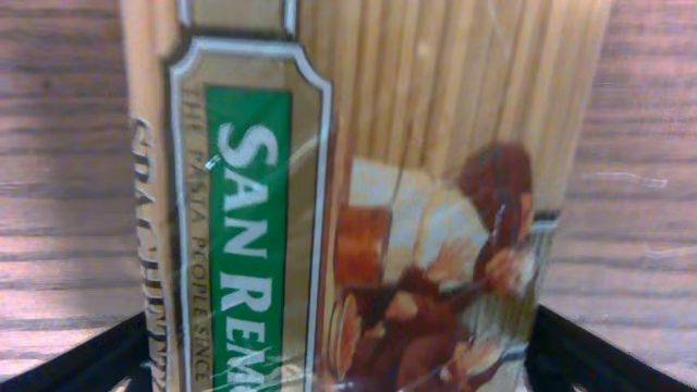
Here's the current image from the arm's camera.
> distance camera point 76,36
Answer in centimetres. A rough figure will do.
8
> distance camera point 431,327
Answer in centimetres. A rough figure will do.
7
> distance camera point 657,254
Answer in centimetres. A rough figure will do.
10
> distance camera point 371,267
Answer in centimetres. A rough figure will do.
6
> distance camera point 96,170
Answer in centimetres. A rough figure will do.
9
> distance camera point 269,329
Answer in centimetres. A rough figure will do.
6
